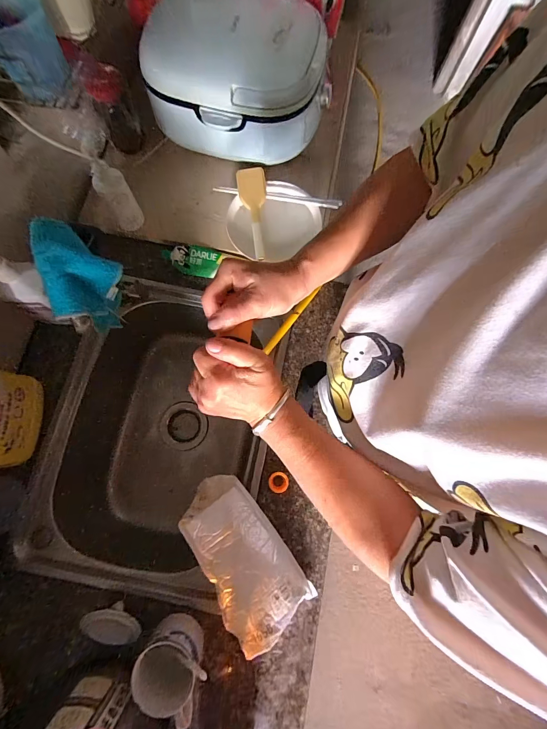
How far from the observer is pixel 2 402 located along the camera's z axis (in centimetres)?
45.7

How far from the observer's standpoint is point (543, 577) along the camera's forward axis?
6.32 inches

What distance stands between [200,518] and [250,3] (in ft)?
2.869

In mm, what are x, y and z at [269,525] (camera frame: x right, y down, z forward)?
(-6, 261, 511)

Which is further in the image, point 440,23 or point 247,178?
point 440,23

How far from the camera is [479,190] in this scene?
20.0cm

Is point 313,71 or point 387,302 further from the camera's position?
point 313,71

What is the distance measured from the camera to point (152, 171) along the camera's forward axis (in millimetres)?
651

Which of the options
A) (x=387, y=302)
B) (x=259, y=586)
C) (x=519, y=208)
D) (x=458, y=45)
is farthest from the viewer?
(x=458, y=45)

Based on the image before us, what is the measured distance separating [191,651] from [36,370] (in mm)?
514

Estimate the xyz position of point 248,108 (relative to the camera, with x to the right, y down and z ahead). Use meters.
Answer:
(-0.042, -0.429, 0.527)

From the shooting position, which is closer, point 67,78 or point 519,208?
point 519,208

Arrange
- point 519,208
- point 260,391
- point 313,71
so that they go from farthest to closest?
point 313,71 > point 260,391 > point 519,208

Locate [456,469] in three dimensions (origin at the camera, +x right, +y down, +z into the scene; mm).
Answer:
(123, 71, 211)

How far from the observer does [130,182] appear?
0.626m

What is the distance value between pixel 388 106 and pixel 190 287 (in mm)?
1685

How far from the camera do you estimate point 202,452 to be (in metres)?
0.727

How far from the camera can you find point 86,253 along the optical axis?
1.217ft

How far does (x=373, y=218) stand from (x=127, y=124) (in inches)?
22.73

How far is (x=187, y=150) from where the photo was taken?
25.73 inches

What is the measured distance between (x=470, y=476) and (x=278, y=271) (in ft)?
0.749

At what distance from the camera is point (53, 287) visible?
0.346m

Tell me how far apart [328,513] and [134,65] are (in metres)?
0.849
